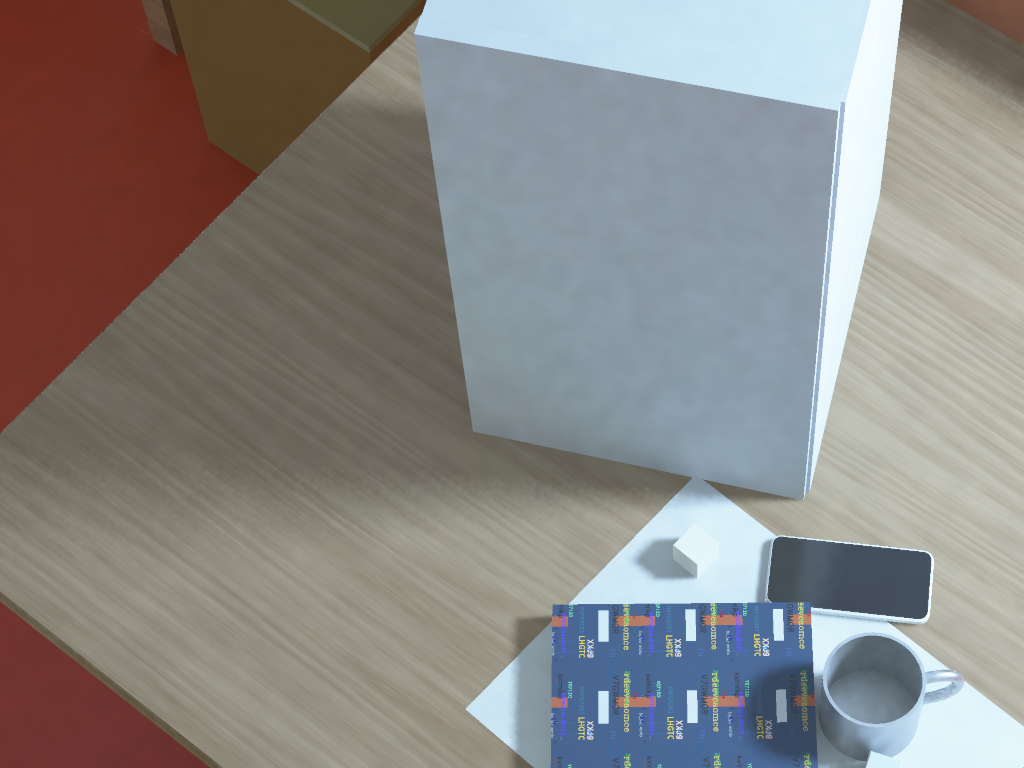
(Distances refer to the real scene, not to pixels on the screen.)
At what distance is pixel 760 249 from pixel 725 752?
46.6 cm

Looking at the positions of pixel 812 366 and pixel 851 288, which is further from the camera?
pixel 851 288

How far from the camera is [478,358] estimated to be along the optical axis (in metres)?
2.271

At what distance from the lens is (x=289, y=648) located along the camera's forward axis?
90.45 inches

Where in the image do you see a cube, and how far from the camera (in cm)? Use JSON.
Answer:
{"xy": [696, 550], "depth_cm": 228.9}

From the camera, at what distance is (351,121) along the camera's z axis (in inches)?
101.58

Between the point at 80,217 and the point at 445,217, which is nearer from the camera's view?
the point at 445,217

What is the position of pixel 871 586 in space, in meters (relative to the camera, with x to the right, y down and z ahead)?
(0.320, 0.180, 2.285)

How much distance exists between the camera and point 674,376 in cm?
220.6

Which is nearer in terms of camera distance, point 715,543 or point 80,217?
point 715,543

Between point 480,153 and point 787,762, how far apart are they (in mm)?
601

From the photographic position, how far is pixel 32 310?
3.425 m

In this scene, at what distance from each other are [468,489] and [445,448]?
4.9 centimetres

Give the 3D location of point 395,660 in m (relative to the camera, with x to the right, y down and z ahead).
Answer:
(-0.104, 0.246, 2.286)

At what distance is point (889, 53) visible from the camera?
220.2cm

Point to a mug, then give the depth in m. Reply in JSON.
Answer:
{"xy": [876, 695], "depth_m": 2.238}

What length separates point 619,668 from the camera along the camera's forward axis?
2.242 meters

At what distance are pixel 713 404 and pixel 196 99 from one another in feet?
5.060

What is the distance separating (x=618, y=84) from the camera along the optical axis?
185.8cm
